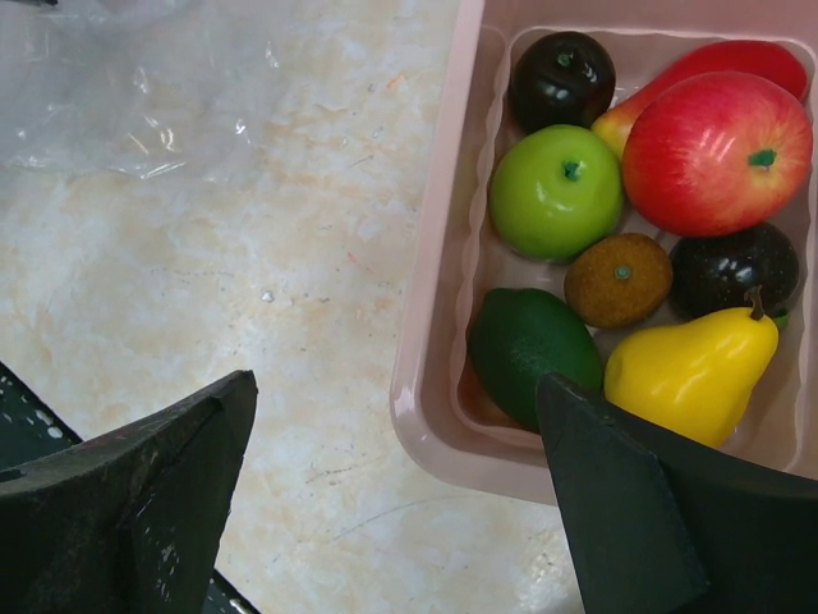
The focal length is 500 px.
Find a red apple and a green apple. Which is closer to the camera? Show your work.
Red apple: at (717, 156), depth ~ 22.1 cm
Green apple: at (555, 192), depth ~ 27.2 cm
Compare the depths: 22.1 < 27.2
Closer to the camera: red apple
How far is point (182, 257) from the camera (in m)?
0.38
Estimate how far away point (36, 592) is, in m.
0.06
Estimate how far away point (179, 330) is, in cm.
36.7
